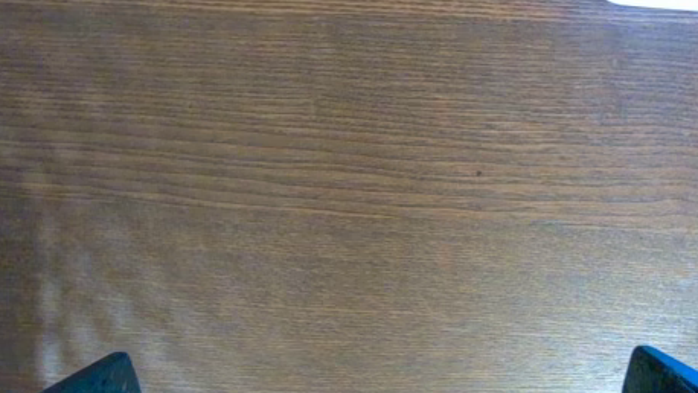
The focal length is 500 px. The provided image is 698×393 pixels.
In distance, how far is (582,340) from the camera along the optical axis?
261 millimetres

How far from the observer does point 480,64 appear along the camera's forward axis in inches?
9.98

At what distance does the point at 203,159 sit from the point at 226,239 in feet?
0.150

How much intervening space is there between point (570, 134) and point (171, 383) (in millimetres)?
262

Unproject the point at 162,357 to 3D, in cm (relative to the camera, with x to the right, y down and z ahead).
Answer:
(-10.6, 9.2, 29.0)

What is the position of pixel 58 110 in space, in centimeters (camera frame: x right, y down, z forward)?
(-15.8, -4.7, 28.2)

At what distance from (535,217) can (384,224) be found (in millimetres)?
81

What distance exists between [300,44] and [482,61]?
0.095 m

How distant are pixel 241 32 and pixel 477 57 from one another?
0.409ft

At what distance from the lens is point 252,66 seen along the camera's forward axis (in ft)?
0.877

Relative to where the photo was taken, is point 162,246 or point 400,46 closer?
point 400,46

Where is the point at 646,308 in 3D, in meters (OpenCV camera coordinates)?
(0.162, 0.061, 0.256)

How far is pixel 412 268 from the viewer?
268 mm

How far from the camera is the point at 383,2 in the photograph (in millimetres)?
256

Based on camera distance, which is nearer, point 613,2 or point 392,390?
point 613,2

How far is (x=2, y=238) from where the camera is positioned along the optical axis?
0.962 feet

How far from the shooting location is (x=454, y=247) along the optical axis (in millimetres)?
265

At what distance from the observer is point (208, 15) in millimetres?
267

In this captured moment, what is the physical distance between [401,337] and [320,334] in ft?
0.148

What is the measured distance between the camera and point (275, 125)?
26.9 cm

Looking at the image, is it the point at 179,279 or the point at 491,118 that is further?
the point at 179,279
